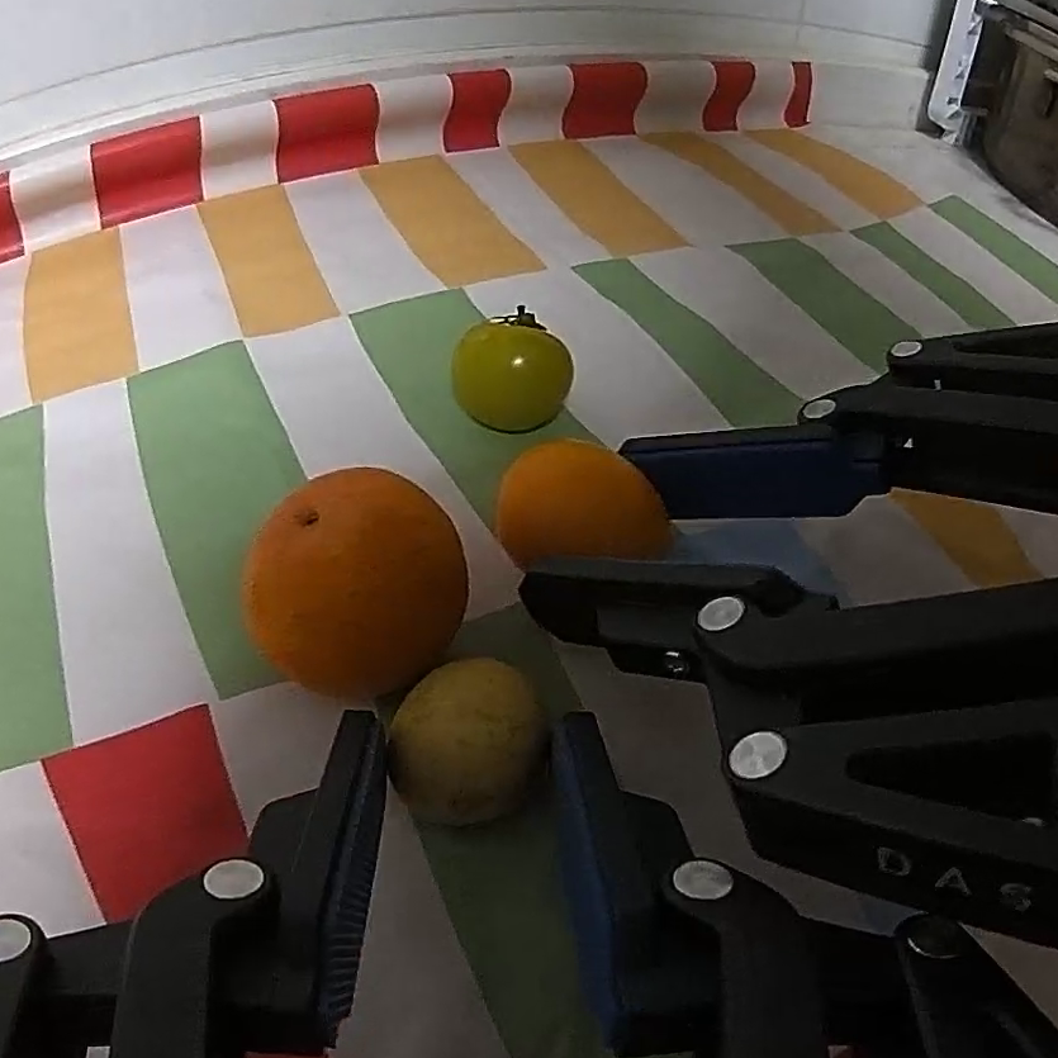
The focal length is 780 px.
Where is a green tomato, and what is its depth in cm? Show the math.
Pixel: (511, 374)
Opposite edges: (467, 331), (555, 418)
Size in the image = √((555 - 467)² + (418 - 331)²) = 124 px
True size ≈ 3.1 cm
Depth = focal length × true size / size in the image = 780 × 3.1 / 124 = 19.5 cm
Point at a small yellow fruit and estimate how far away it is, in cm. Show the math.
Pixel: (470, 754)
Opposite edges: (462, 659), (476, 825)
Size in the image = √((476 - 462)² + (825 - 659)²) = 167 px
True size ≈ 2.7 cm
Depth = focal length × true size / size in the image = 780 × 2.7 / 167 = 12.6 cm
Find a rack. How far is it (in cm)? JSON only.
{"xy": [983, 32], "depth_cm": 34.2}
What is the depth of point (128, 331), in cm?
22.7
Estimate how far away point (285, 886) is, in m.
0.081
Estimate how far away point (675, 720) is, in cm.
14.6
